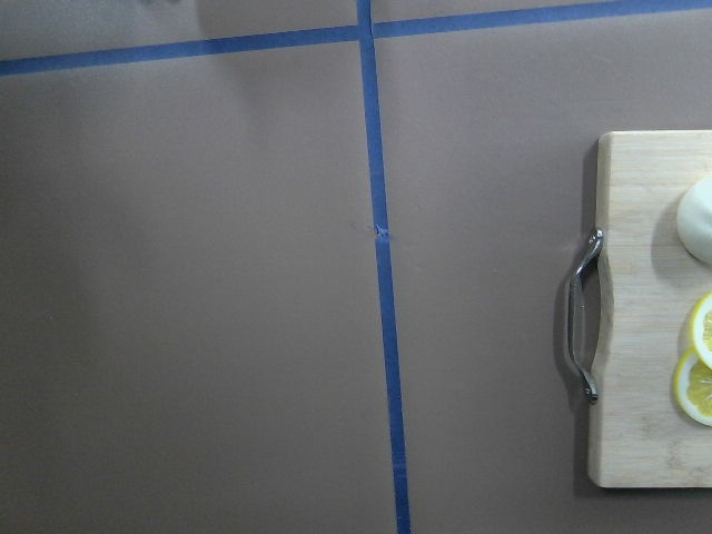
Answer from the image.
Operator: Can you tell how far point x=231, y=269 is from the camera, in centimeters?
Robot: 36 centimeters
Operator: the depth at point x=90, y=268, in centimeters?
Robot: 36 centimeters
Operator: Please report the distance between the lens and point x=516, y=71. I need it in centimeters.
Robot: 35 centimeters
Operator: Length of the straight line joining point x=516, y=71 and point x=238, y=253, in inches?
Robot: 9 inches
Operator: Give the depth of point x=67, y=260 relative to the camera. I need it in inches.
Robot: 14 inches
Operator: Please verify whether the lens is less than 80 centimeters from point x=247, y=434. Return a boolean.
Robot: True
